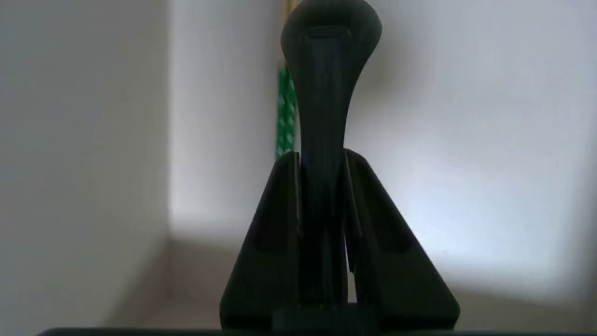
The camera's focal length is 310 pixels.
Depth of the point at column 130, row 176 from the viewer? I need it in centimetres.
21.0cm
Depth of the point at column 250, row 47 from the viewer? I need it in centimetres.
22.2cm
Depth of the point at column 521, row 40 from the viewer? I need it in centimetres.
19.3cm
Depth of the point at column 538, row 120 from the viewer? I need it in centimetres.
20.0cm
